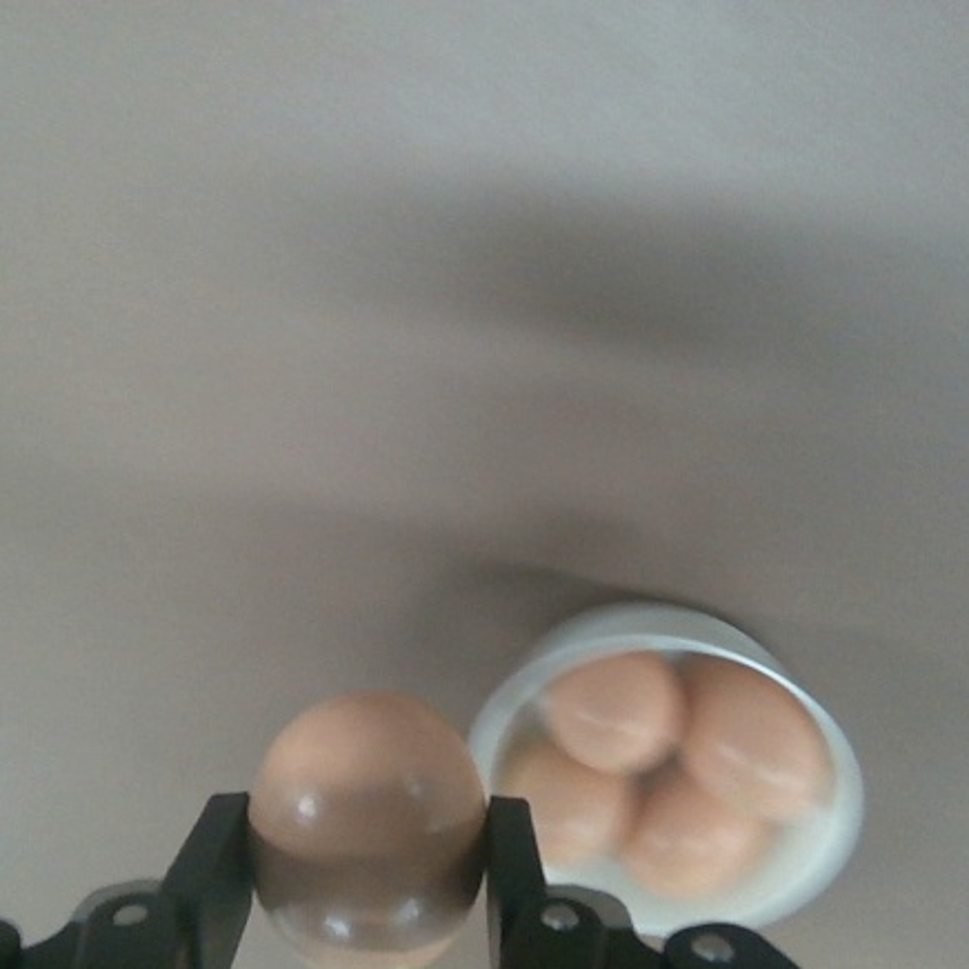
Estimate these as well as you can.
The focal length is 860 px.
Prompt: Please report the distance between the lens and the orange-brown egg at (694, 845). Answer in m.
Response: 0.283 meters

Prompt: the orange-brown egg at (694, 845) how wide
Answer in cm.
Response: 4.1 centimeters

